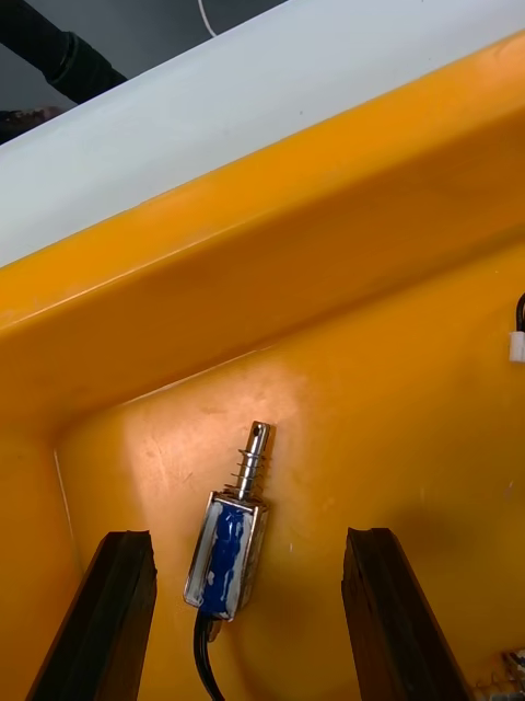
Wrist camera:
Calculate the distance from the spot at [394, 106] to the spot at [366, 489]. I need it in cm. Roughly 10.1 cm in a straight line.
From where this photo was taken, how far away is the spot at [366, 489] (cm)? Close to 12.8 cm.
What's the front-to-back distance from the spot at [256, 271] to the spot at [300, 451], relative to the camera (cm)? 3.6 cm more distance.
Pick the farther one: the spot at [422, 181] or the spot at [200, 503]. That would be the spot at [200, 503].
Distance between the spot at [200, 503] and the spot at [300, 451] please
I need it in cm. Looks like 3.6 cm.
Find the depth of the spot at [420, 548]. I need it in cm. Looks like 12.1 cm.
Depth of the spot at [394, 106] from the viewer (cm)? 8.0 cm from the camera.
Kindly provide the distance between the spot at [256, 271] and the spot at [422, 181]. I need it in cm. ~3.9 cm
